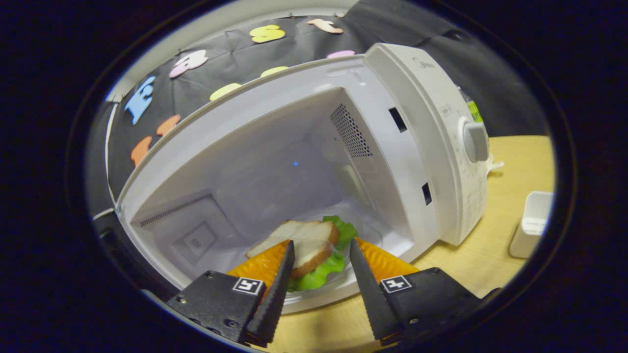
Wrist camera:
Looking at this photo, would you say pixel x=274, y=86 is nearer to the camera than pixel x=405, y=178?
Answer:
yes
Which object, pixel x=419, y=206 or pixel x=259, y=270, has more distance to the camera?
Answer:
pixel x=419, y=206
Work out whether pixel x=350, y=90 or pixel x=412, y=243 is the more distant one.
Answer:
pixel x=412, y=243
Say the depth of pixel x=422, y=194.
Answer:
12.2 centimetres
